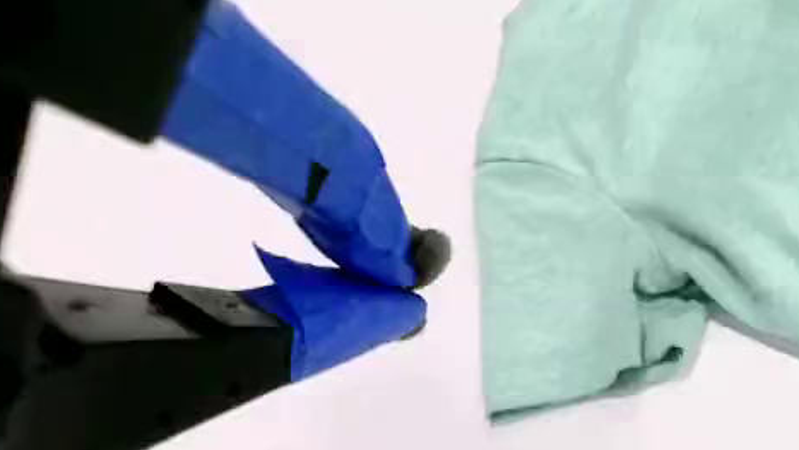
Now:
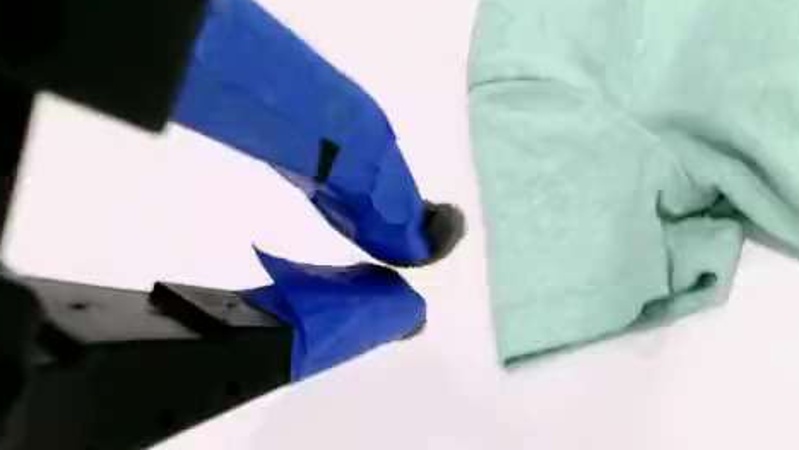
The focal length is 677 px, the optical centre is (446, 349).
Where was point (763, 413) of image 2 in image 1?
[719, 444]
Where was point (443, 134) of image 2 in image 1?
[457, 186]
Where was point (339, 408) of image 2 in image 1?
[346, 424]
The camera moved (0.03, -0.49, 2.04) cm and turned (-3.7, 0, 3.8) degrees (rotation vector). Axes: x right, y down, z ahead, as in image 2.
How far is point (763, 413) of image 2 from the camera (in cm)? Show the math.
Same point in image 1: (719, 444)
Lens distortion: small
Without the rotation = (719, 444) rotated by (3.7, 0, -3.8) degrees = (722, 382)
Disparity in x = 722 - 763 = -41 px
Pixels from centre = 722 - 446 = 276 px
Depth = (focal length * move right - pixels from centre * move ahead) / disparity = (677 * 0.03 - 276 * 2.04) / (-41) = (20.31 - 563.04) / (-41) = -542.73 / (-41) = 13.2 cm
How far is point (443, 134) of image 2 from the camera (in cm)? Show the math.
Same point in image 1: (457, 186)
Lens distortion: small
Without the rotation = (457, 186) rotated by (3.7, 0, -3.8) degrees = (445, 139)
Disparity in y = 139 - 134 = 5 px, too small to triangulate
Depth ≈ 18.6 cm
